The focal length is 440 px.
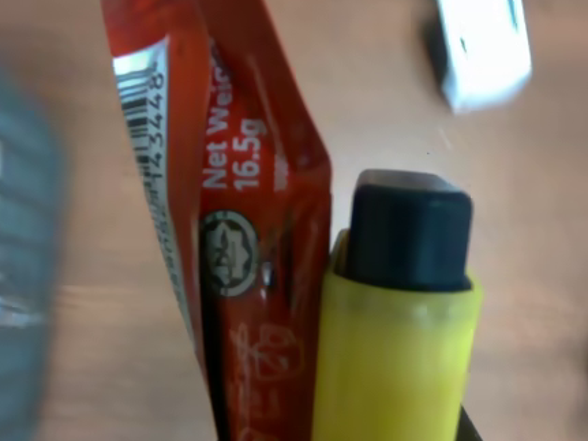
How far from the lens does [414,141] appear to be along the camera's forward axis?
51.5 cm

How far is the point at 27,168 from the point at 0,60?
0.210m

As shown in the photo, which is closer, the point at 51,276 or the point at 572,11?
the point at 51,276

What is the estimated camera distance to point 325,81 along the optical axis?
0.527 metres

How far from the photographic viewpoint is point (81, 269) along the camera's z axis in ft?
1.595

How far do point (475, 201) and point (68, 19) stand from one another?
1.689ft

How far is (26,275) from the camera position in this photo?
1.343 feet

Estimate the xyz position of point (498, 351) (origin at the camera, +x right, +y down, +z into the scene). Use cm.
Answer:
(23.0, 14.7, 47.4)

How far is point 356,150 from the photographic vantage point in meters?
0.512

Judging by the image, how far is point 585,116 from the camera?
523mm

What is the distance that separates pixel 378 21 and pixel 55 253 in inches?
17.76

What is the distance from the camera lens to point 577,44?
54.1cm

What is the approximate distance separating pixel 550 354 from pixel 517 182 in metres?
0.203

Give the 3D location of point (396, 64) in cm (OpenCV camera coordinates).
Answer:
(12.5, -19.0, 53.2)

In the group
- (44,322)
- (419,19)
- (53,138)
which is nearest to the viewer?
(44,322)

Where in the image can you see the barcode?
[156, 130]

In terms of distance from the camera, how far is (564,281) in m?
0.488

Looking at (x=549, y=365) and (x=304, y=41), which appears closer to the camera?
(x=549, y=365)

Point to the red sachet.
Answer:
[244,185]
